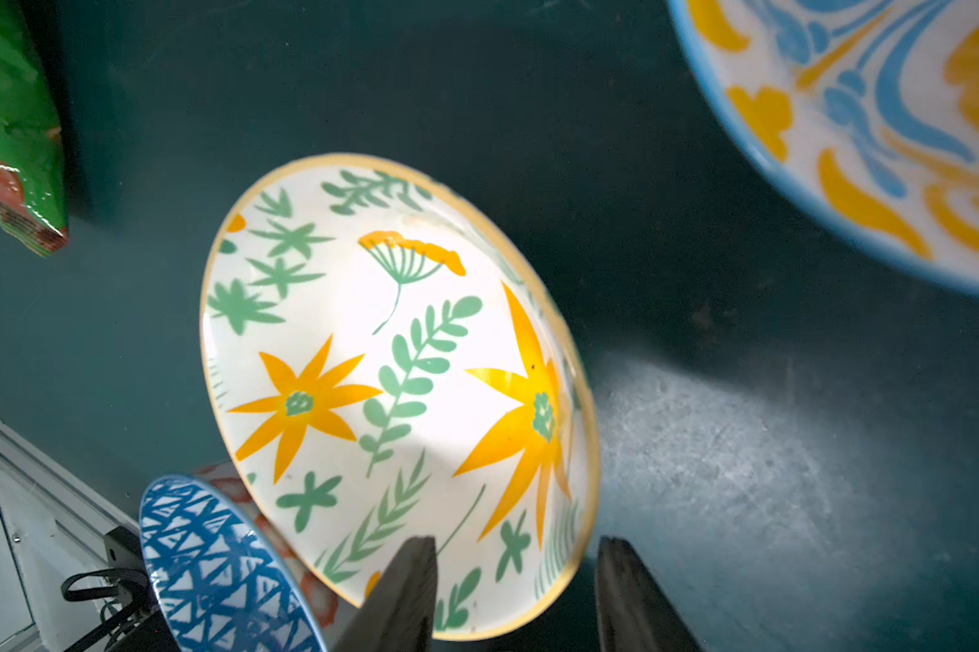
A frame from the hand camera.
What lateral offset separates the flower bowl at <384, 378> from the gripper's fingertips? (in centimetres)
left by 4.1

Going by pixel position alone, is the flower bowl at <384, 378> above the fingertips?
yes

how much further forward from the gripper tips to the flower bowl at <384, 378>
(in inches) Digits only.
2.6

